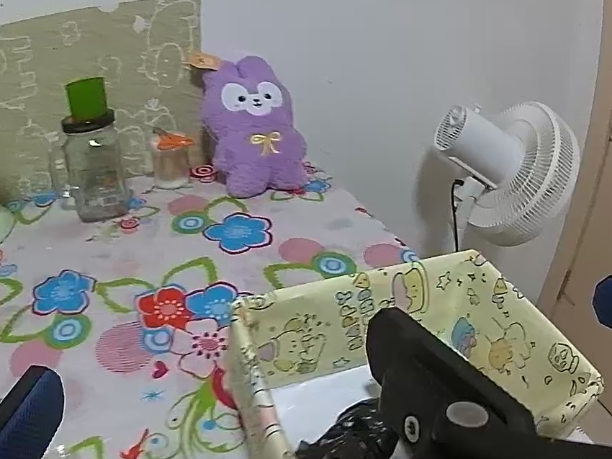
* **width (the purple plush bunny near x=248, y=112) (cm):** 11.7
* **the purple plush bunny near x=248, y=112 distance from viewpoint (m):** 0.602
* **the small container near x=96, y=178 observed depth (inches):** 21.6
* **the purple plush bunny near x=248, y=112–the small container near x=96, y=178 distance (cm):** 22.7
